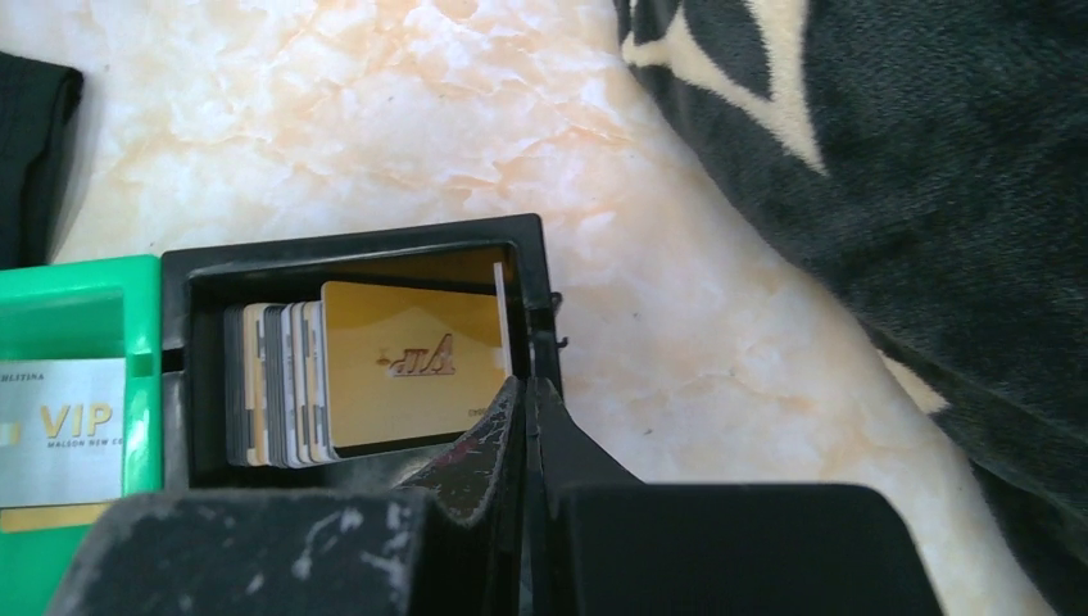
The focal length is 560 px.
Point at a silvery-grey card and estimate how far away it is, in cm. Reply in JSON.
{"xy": [62, 397], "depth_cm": 21.3}
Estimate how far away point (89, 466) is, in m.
0.209
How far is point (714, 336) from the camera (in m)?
0.253
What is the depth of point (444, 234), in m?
0.178
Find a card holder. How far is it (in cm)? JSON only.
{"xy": [440, 257], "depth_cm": 18.0}
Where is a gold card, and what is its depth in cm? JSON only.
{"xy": [413, 339], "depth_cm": 18.8}
